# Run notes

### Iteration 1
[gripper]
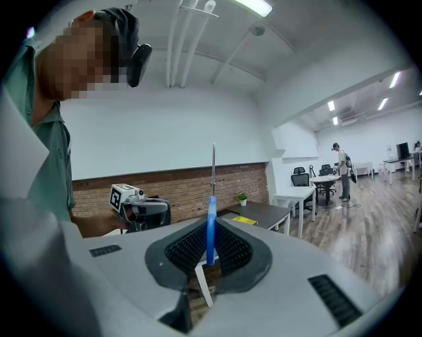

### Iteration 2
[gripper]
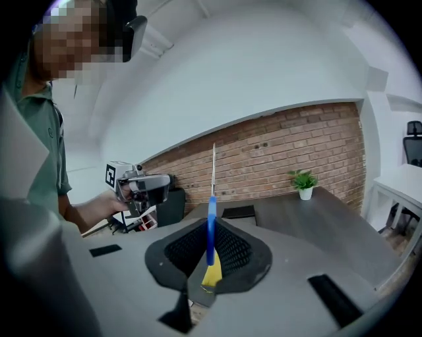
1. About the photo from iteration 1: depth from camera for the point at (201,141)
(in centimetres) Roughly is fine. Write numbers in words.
one hundred thirty-two centimetres
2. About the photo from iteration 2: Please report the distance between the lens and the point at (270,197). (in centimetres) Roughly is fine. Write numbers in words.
seventy-five centimetres
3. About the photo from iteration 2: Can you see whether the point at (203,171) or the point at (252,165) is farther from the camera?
the point at (203,171)
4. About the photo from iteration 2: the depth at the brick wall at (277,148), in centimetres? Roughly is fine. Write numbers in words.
sixty-eight centimetres
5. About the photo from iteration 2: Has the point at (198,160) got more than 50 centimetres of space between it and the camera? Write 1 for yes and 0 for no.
1
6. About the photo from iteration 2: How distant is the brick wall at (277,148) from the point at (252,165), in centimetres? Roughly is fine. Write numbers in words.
twenty-four centimetres
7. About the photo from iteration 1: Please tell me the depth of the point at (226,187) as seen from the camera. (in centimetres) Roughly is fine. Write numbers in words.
one hundred fifty-three centimetres
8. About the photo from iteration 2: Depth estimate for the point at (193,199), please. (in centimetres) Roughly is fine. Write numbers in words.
one hundred eleven centimetres
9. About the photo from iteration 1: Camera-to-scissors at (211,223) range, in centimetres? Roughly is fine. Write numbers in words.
ten centimetres
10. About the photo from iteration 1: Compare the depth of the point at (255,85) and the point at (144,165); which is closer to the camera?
the point at (144,165)
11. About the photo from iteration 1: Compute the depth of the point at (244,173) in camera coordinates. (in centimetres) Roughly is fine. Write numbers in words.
one hundred seventy centimetres
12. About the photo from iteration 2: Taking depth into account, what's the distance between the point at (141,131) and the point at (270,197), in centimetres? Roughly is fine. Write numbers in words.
one hundred sixty-six centimetres
